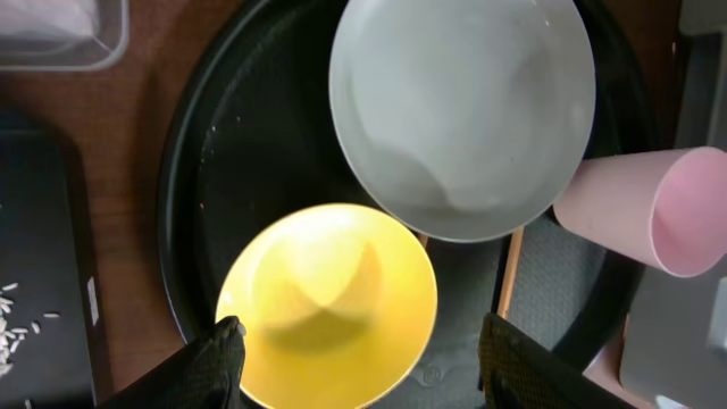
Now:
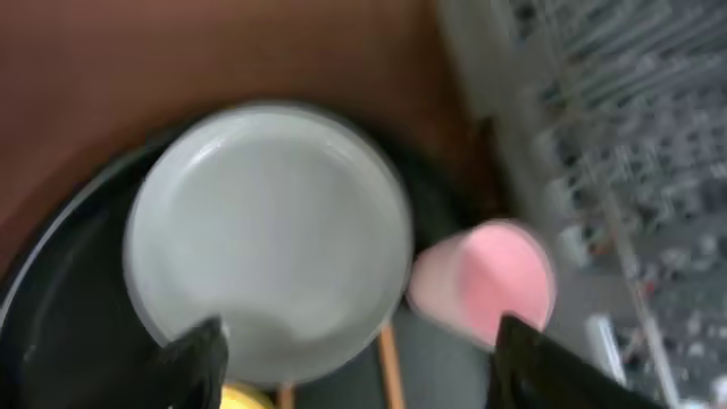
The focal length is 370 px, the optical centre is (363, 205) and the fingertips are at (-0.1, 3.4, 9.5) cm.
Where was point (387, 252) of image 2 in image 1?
[561, 149]
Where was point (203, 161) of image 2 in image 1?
out of view
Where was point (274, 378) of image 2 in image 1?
[416, 228]
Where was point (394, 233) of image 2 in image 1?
[578, 129]
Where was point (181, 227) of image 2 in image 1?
[371, 54]
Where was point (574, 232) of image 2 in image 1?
out of view
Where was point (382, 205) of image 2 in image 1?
[574, 92]
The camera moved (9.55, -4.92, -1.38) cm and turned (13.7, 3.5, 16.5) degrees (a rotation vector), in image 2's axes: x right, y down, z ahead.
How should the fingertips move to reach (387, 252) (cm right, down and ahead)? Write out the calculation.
Match in image 1: (561, 149)
Lens distortion: small
With the camera's turn undone = (561, 149) rotated by (-13.7, -3.5, -16.5) degrees = (518, 189)
Shift in x = 518 − 387 = 131 px
Pixels from centre = 518 − 363 = 155 px
Depth = (focal length × move right − pixels from centre × move ahead) / shift = (370 × 9.55 − 155 × (-1.38)) / 131 = (3533.5 − (-213.9)) / 131 = 3747.4 / 131 = 28.6 cm
Right of the camera = (x − centre x) × depth / focal length = (387 − 363) × 28.6 / 370 = 1.9 cm
Down from the camera = (y − centre y) × depth / focal length = (252 − 205) × 28.6 / 370 = 3.6 cm
Offset = (right, down, depth) − fingertips = (1.9, 3.6, 28.6) − (-0.1, 3.4, 9.5) = (2.0, 0.2, 19.1) cm
If I closed now, would that point be between the fingertips? no
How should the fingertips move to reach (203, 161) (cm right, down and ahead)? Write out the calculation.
Match in image 1: out of view, so can't triangulate
Depth by eye ≈ 25.2 cm
Right of the camera = (x − centre x) × depth / focal length = (203 − 363) × 25.2 / 370 = -10.9 cm
Down from the camera = (y − centre y) × depth / focal length = (161 − 205) × 25.2 / 370 = -3.0 cm
Offset = (right, down, depth) − fingertips = (-10.9, -3.0, 25.2) − (-0.1, 3.4, 9.5) = (-10.8, -6.4, 15.7) cm
If I closed now, would that point be between the fingertips? no
